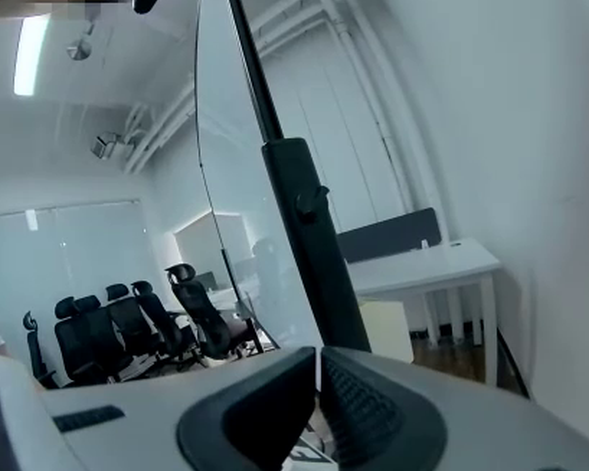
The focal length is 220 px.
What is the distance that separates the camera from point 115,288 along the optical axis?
7.603 ft

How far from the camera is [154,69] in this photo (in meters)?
2.183

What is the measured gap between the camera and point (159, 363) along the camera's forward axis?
2311 millimetres

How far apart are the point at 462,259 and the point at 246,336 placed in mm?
1678

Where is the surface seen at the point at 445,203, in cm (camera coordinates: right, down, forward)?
(103.5, -22.9, 128.9)

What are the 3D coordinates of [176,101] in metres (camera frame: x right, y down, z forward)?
(-1.279, -1.430, 2.011)

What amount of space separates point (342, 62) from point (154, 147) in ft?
8.201

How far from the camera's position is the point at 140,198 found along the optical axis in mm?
3015

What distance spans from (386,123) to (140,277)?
346.8 cm

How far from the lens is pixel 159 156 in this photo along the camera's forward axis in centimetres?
304.5

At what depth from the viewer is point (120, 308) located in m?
2.281

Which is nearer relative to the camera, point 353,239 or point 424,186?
point 424,186

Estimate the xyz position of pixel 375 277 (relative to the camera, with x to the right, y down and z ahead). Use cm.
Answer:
(42.8, 22.2, 109.3)

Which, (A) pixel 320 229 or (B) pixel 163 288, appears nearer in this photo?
(A) pixel 320 229

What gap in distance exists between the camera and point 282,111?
185.3cm

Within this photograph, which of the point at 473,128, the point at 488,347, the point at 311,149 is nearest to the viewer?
the point at 488,347

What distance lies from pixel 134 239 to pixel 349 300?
3.568 m

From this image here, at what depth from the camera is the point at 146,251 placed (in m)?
2.928

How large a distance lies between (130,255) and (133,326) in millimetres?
990

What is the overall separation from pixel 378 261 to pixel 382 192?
0.520 meters

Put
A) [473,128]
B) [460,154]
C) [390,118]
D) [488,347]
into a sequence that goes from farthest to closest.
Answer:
1. [390,118]
2. [460,154]
3. [473,128]
4. [488,347]

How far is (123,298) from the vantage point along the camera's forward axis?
2.405m

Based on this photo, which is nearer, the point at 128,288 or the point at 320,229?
the point at 320,229
